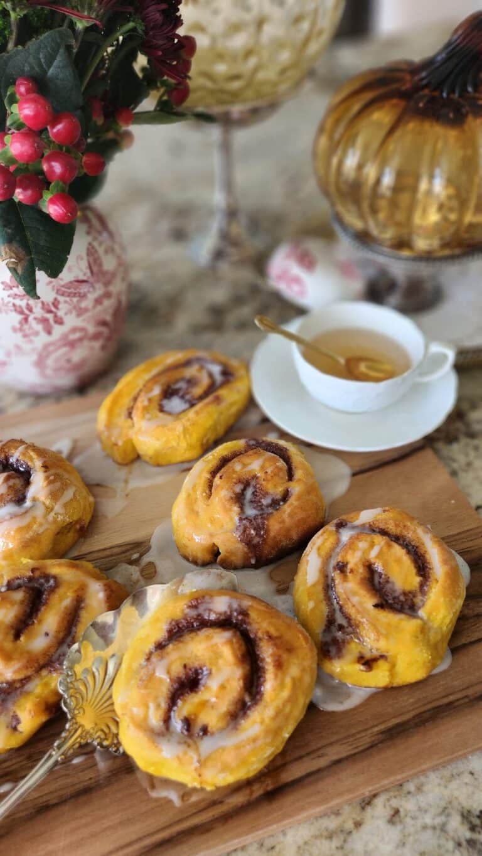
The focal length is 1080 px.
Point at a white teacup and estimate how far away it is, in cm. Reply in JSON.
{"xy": [378, 322], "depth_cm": 74.0}
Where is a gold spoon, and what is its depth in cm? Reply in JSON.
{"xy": [348, 363], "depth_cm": 72.6}
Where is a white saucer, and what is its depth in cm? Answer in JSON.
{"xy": [335, 422], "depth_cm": 71.0}
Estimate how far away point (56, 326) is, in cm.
69.8
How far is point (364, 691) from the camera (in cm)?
58.4
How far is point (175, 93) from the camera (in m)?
0.658
